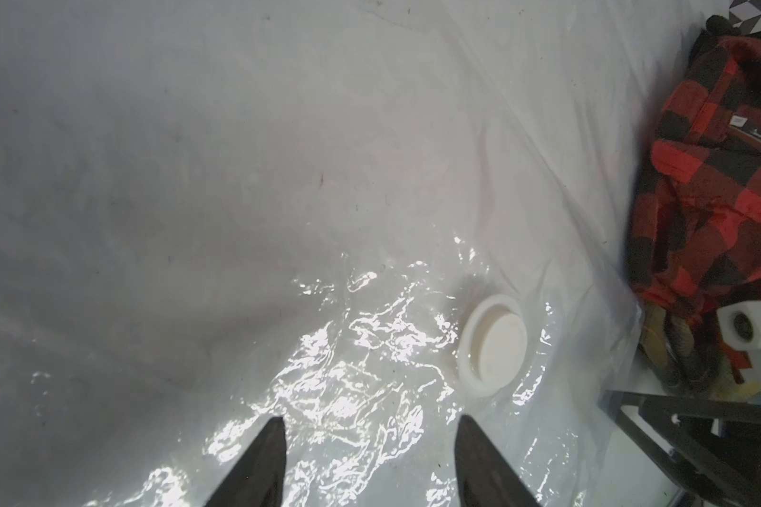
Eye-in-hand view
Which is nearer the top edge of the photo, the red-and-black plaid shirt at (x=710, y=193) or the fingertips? The red-and-black plaid shirt at (x=710, y=193).
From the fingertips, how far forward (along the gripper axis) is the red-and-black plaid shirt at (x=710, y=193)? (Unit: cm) Roughly 17.4 cm.
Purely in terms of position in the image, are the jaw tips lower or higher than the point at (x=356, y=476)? Higher.
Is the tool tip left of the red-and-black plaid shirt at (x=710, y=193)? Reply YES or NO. YES
